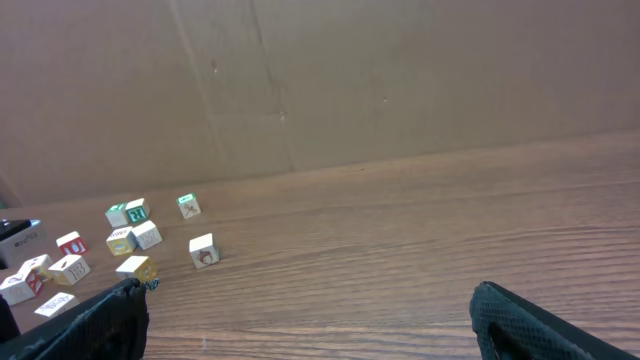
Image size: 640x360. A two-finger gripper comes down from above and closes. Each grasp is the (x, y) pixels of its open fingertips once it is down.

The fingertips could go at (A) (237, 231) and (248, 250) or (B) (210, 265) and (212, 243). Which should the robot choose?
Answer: B

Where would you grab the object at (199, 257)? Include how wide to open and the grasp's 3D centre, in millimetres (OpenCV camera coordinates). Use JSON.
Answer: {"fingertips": [[190, 259], [224, 254]], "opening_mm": 49, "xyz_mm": [-146, 104, 432]}

